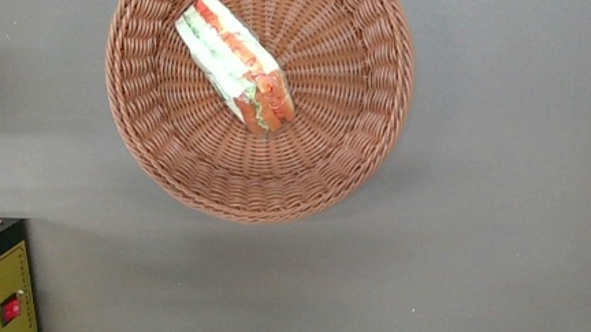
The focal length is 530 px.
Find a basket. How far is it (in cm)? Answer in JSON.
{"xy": [352, 141], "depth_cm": 54.7}
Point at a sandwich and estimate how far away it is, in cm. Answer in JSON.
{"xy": [235, 63], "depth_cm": 44.8}
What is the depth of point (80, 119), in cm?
57.6
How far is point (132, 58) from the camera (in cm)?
52.0
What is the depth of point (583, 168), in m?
0.570
